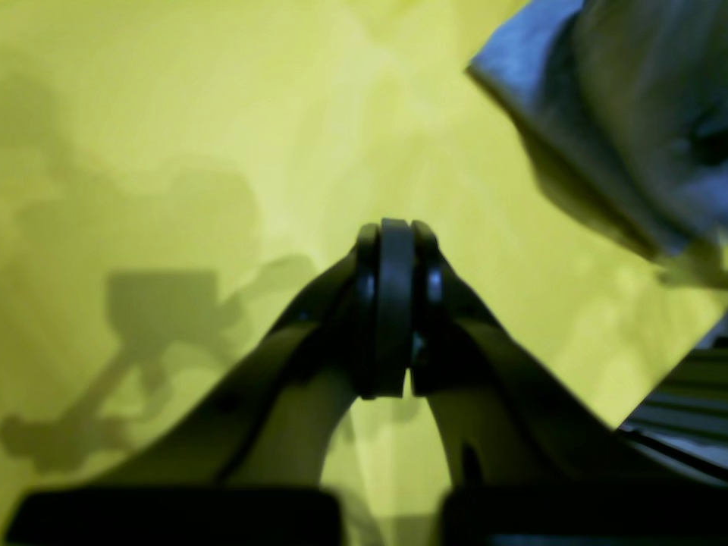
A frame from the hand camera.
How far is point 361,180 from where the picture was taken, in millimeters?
The camera is 230 mm from point 361,180.

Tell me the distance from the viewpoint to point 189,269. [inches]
Around 7.9 in.

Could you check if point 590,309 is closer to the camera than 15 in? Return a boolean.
true

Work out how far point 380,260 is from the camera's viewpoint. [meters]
Its depth is about 0.098 m.

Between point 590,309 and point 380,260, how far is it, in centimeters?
20.1 cm or so.

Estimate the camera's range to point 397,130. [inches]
Roughly 9.5 in.

